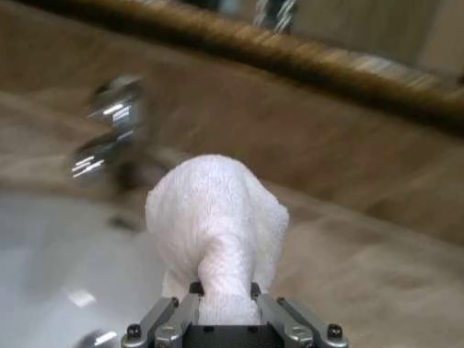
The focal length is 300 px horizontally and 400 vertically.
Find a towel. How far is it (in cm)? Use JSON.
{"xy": [216, 225], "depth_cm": 18.3}
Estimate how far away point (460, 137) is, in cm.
37.0
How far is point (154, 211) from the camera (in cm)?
21.5
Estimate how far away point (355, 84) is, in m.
0.371
